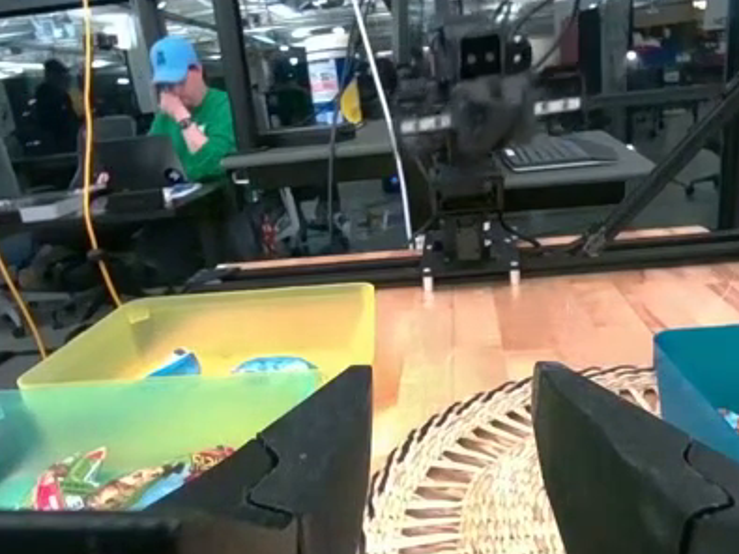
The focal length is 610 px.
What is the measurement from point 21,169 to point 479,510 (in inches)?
170.35

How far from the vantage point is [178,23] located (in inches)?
141.51

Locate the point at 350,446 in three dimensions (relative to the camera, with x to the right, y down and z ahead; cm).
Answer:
(-0.2, 2.3, 8.2)

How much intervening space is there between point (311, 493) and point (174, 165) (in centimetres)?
257.4

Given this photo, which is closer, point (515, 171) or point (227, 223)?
point (515, 171)

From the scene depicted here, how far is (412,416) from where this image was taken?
18.66 inches

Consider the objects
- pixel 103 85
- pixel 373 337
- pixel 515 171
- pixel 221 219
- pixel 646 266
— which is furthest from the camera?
pixel 103 85

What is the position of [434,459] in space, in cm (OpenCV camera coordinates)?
(4.4, 12.2, 40.1)

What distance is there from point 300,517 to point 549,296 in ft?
2.133

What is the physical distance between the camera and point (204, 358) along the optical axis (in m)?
0.625

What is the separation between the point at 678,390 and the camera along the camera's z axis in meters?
0.337

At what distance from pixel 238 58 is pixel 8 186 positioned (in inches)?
118.36

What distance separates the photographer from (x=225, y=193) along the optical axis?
93.23 inches

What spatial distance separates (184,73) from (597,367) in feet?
8.022

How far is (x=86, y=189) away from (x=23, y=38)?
235.3 cm

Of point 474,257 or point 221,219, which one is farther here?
point 221,219

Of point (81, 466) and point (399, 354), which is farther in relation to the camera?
point (399, 354)

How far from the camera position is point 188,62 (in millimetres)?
2566

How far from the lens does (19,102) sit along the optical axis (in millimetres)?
3891

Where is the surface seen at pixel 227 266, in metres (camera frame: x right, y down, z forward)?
(-0.209, -0.015, 0.910)

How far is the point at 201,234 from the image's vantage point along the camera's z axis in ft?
7.388

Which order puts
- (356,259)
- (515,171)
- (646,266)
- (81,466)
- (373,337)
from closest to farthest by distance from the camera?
(81,466) → (373,337) → (646,266) → (356,259) → (515,171)

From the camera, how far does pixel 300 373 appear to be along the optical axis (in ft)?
1.359
